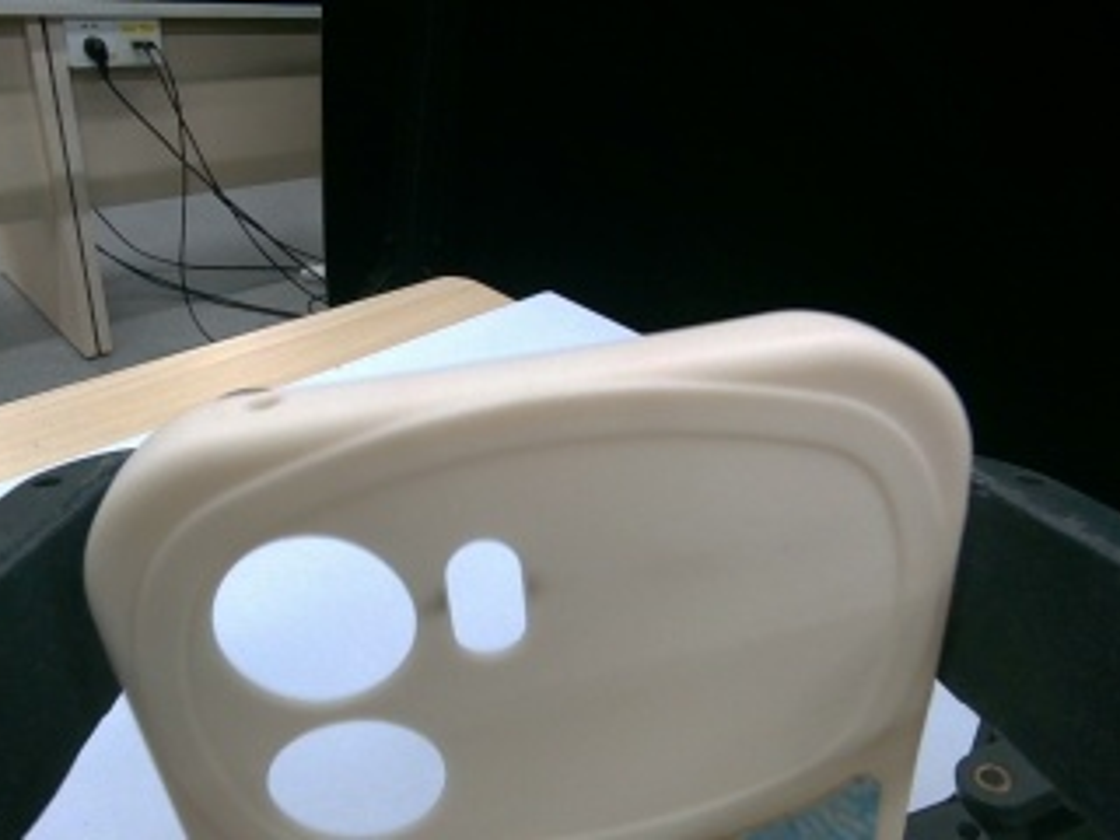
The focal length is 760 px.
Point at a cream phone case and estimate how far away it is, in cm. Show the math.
Pixel: (656, 575)
Endpoints: (89, 575), (950, 575)
Apparent size = 950 - 89 = 861 px
Real size: about 8.3 cm
Distance = focal length * real size / apparent size = 760 * 8.3 / 861 = 7.3 cm
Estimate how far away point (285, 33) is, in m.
1.603
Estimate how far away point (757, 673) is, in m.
0.084
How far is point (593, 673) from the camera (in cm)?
7.8
